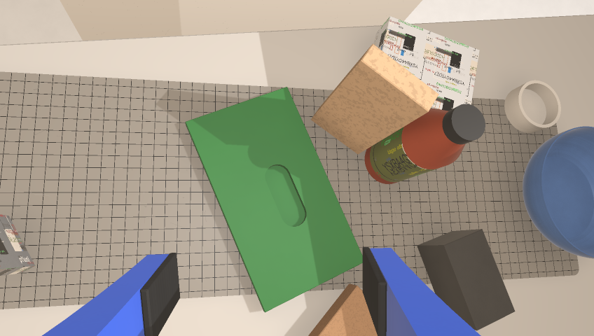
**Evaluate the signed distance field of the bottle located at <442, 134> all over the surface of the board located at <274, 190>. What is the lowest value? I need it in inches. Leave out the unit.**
2.0

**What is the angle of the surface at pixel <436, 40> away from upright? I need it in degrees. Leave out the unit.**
90

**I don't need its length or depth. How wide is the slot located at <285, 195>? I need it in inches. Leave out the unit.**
1.0

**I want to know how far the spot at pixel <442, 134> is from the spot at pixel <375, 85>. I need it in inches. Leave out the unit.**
2.7

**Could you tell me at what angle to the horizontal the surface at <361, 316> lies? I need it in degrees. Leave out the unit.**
0

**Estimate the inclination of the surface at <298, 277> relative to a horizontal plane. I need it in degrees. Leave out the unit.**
0

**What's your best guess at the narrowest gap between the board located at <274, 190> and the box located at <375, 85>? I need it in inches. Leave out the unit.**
0.5

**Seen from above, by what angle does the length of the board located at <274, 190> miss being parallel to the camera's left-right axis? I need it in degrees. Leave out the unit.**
66

